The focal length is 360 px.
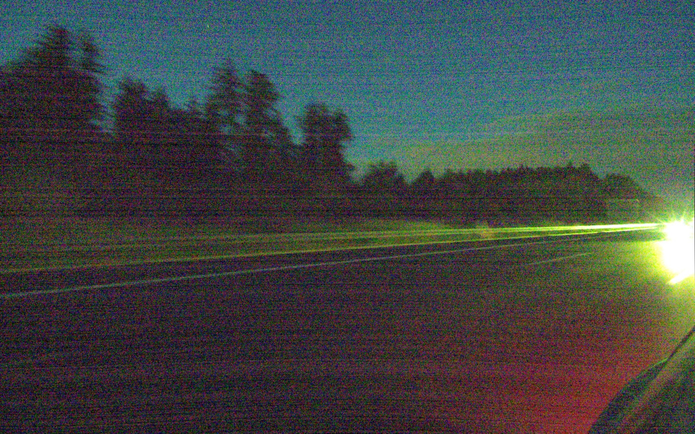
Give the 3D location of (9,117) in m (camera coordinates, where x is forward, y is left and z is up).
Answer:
(59.18, 54.90, 15.11)

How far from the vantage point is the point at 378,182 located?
5815 cm

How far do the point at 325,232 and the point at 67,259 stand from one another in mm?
10216

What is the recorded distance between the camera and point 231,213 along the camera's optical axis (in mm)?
18887

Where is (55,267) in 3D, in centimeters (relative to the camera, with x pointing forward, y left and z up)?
(957, 766, -141)

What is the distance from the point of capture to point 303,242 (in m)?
14.9

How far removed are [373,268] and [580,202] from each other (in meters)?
79.9

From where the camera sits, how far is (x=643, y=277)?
876cm

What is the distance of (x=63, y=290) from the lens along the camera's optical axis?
22.4ft

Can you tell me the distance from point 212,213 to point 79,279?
1431cm

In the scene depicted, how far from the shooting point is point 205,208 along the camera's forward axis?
70.7ft

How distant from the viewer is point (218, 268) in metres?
9.51

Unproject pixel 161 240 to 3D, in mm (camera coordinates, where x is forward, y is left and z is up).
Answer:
(11392, 5729, -839)

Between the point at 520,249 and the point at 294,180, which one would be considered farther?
the point at 294,180

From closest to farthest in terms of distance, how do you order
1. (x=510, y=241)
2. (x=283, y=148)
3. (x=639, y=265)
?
(x=639, y=265) < (x=510, y=241) < (x=283, y=148)

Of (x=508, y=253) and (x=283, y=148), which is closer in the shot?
(x=508, y=253)

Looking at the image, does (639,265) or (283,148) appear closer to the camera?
(639,265)

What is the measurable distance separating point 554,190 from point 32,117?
9239 centimetres

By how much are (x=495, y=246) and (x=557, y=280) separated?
9.68m

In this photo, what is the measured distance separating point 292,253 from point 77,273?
21.4ft

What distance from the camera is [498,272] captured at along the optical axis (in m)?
9.62

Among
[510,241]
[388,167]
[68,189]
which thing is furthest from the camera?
[388,167]

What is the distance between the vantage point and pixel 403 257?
1270 centimetres
